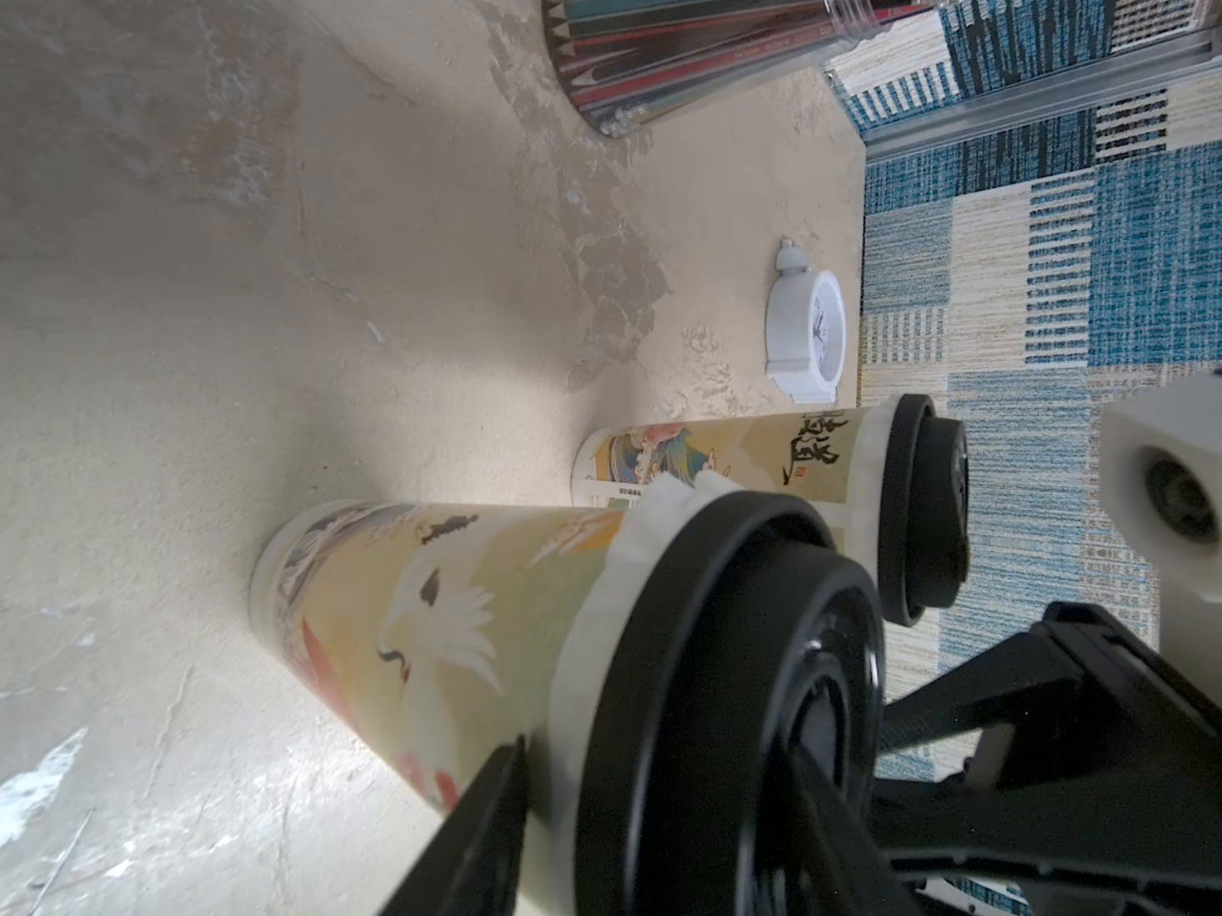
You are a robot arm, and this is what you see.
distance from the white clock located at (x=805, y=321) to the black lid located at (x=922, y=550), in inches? Best guess: 11.5 in.
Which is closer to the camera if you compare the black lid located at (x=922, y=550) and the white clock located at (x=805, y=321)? The black lid.
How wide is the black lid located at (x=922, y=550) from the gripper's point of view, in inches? About 1.2 in.
